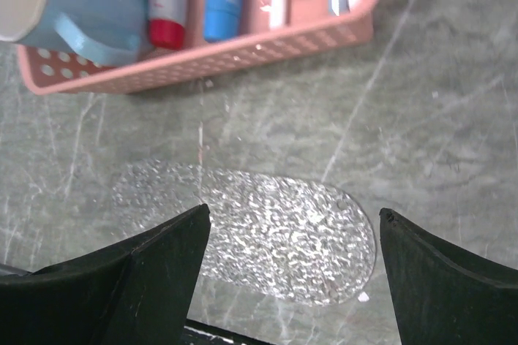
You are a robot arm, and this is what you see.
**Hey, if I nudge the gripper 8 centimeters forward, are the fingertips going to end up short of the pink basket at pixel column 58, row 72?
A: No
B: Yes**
B

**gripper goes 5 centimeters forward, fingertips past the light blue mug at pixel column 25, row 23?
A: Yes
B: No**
B

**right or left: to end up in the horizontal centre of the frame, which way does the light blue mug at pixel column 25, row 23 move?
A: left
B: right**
B

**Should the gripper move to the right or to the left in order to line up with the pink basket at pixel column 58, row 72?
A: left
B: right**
A

